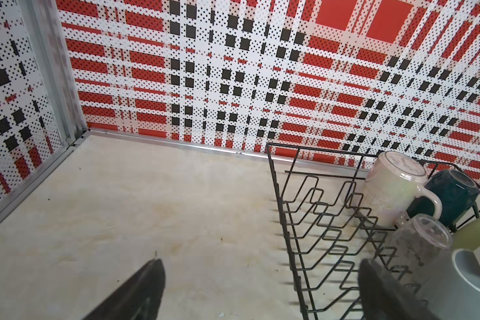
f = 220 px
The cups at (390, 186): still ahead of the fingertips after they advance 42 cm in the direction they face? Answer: No.
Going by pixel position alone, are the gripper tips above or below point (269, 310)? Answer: Above.
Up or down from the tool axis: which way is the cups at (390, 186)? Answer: down
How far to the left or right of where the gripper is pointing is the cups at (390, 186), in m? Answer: right: 0.24
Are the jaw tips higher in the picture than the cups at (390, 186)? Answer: No.
